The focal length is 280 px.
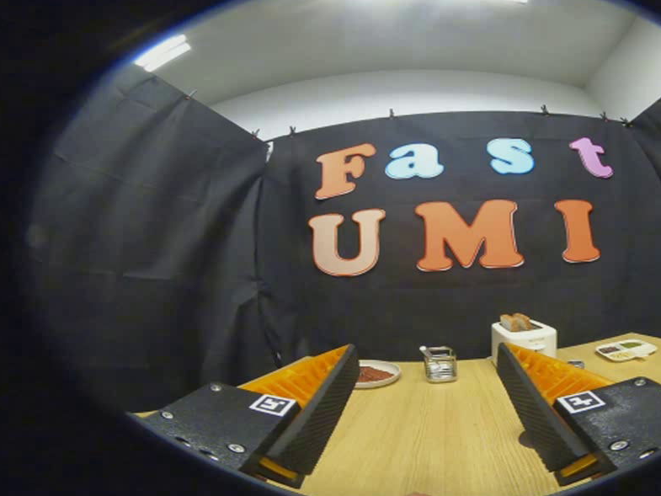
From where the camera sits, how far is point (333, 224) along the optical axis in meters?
1.11

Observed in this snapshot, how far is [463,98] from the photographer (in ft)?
3.65

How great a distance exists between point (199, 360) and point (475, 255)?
112.7 cm

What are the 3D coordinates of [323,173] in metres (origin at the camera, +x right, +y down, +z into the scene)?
(-0.044, -0.372, 1.179)

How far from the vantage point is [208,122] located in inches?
41.32

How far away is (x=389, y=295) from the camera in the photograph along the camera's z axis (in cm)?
95.2

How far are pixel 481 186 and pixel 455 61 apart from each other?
1087 millimetres

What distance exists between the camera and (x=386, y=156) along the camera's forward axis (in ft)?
3.48

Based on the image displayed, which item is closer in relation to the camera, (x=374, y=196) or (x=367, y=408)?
(x=367, y=408)

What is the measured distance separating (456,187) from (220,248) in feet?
3.21

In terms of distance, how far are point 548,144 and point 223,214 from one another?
1.38 m

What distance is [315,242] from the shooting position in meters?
1.13

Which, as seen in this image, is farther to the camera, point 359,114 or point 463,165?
point 359,114

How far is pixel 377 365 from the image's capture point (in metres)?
0.78

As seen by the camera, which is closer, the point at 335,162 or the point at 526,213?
the point at 526,213

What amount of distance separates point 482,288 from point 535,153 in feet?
2.14

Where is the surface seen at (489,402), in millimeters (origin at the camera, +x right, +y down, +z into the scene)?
(303, 385, 423)

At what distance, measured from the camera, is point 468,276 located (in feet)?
2.74

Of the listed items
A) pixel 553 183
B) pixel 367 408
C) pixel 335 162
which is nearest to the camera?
pixel 367 408

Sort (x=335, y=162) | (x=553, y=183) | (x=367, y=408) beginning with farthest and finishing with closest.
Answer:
(x=335, y=162) → (x=553, y=183) → (x=367, y=408)

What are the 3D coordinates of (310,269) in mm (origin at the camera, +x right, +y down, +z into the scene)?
(-85, 96, 1123)

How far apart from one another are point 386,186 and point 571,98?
4.077ft

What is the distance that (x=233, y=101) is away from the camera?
5.984 feet
